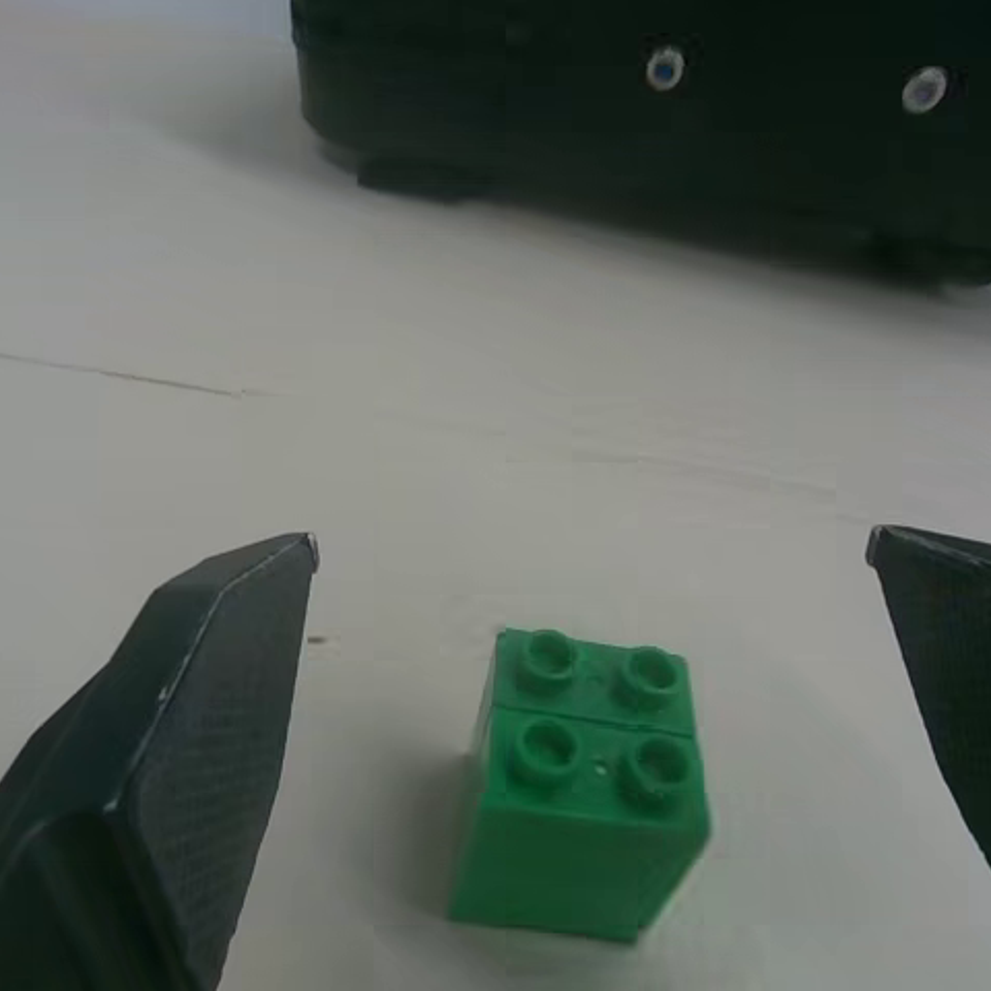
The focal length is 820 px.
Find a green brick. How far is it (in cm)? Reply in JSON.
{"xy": [585, 787], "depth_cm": 10.8}
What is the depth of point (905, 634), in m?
0.094
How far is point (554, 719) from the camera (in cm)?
11.3
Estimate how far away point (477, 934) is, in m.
0.124
